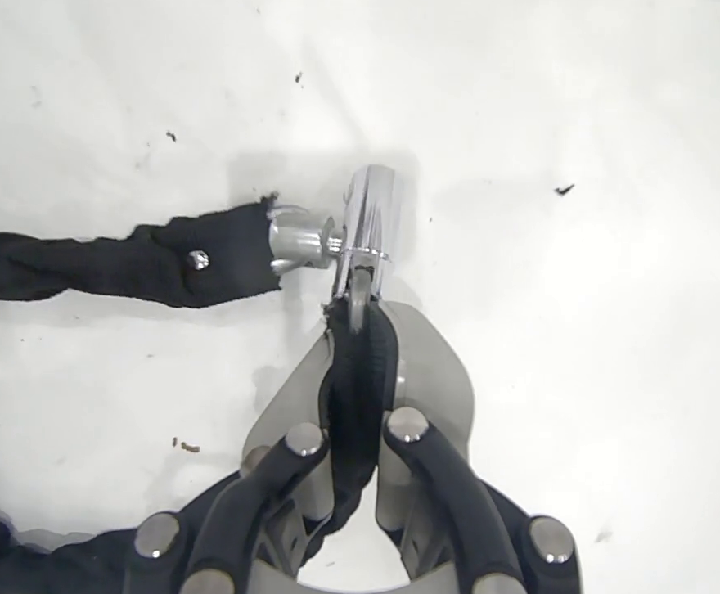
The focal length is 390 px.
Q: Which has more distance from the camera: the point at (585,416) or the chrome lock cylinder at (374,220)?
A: the point at (585,416)
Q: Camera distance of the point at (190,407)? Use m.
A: 0.160 m
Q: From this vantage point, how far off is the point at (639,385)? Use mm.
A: 169 mm
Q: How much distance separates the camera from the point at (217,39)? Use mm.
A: 134 mm
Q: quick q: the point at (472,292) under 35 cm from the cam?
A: yes
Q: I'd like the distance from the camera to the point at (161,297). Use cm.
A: 13.7 cm
